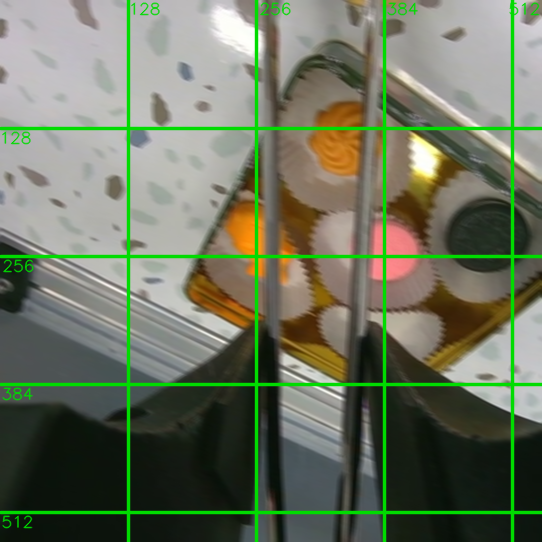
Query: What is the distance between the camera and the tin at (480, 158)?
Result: About 21.4cm.
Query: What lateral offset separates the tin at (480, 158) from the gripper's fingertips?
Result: Right: 7.9cm.
